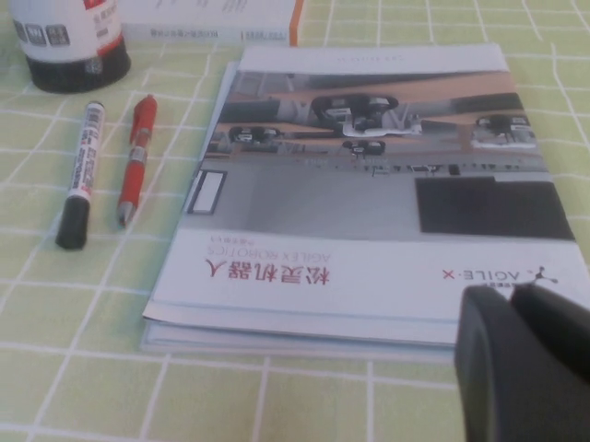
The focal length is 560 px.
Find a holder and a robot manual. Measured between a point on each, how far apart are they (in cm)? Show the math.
Holder: pixel (69, 47), depth ≈ 42.6 cm
Robot manual: pixel (369, 193), depth ≈ 33.1 cm
Offset in the image plane ≈ 24.4 cm
Depth offset = 42.6 − 33.1 = 9.5 cm
Straight-line distance = √(offset in the image plane² + depth offset²) = √(24.4² + 9.5²) = 26.2 cm
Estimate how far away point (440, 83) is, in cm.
42.2
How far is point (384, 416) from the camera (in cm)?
23.8
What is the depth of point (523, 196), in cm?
32.4
